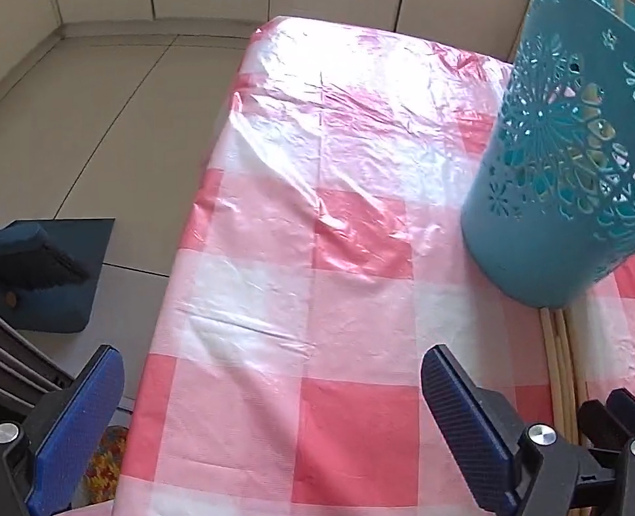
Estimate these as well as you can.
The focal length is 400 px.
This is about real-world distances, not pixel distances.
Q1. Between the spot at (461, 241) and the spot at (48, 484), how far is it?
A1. 0.226 m.

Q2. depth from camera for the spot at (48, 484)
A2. 0.057 m.

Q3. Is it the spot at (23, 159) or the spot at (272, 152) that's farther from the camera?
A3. The spot at (23, 159).

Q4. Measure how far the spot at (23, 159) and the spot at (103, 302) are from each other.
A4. 0.485 m.

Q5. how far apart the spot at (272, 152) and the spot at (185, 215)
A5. 0.542 m.

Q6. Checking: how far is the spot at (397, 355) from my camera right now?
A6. 0.184 m.

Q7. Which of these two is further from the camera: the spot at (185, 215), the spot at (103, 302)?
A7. The spot at (185, 215).

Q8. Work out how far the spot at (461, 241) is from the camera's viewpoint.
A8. 0.228 m.

